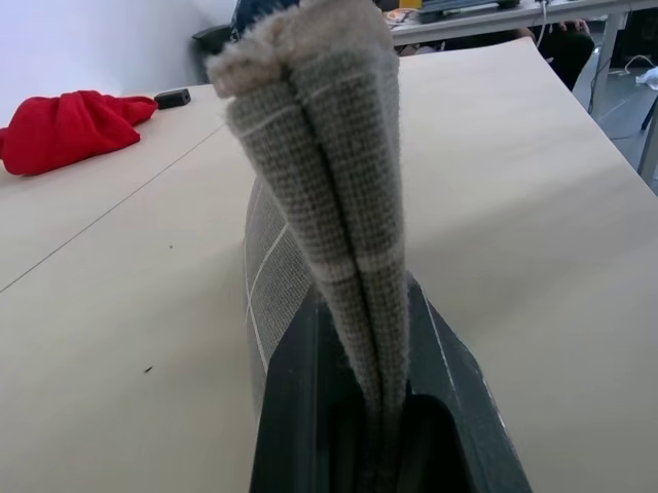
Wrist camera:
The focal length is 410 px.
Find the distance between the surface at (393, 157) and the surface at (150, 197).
14.9 inches
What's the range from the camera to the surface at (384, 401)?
2.4 inches
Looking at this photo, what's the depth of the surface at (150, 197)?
15.4 inches
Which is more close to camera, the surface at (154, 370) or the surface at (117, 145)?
The surface at (154, 370)
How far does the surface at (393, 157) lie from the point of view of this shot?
2.4 inches
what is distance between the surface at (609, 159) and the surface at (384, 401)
12.5 inches
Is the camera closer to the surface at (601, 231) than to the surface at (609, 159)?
Yes
